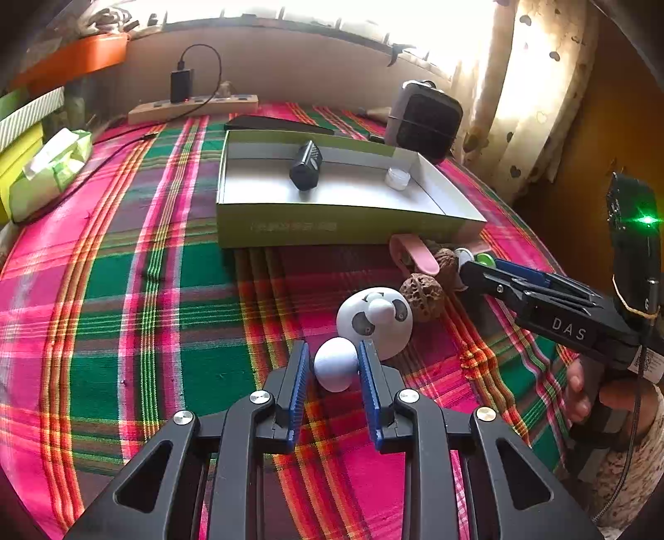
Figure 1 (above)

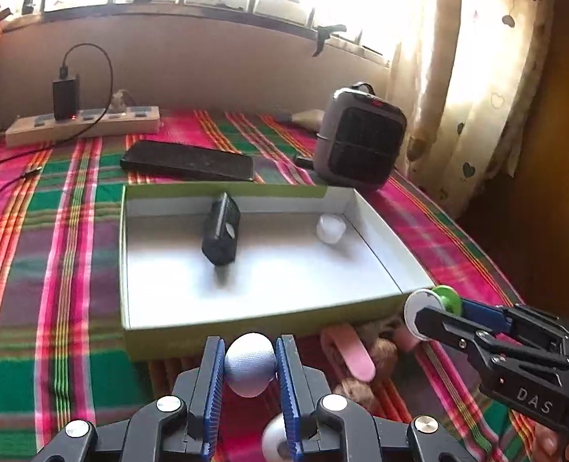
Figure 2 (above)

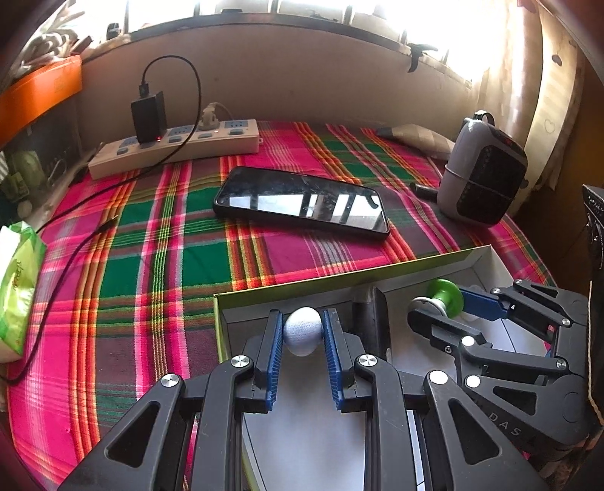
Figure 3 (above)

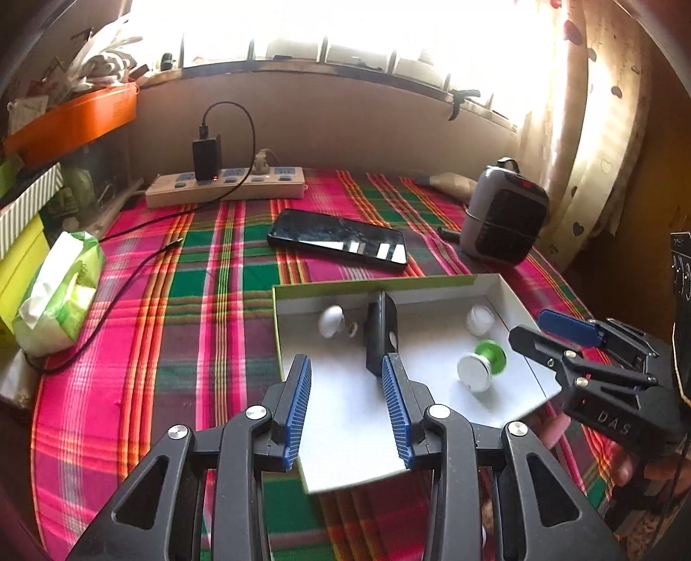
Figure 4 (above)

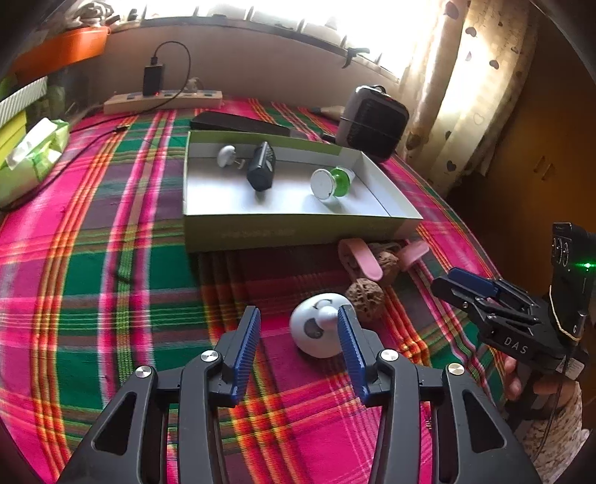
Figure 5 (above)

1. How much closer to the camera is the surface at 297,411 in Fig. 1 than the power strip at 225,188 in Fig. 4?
10.3in
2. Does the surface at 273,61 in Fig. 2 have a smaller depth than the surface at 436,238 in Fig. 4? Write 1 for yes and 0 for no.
0
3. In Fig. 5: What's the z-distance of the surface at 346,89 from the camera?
22.0in
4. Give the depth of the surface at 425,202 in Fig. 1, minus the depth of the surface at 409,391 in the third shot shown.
8.4in
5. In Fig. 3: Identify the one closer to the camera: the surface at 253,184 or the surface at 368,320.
the surface at 368,320
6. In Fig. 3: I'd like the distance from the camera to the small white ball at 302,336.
4.3in
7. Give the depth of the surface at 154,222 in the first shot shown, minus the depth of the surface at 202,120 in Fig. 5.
-4.9in
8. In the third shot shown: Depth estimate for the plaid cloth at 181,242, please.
6.8in
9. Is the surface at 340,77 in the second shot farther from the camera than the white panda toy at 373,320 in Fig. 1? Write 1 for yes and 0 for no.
1
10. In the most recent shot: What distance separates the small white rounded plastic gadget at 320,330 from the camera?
5.0in
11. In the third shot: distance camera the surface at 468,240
9.1in
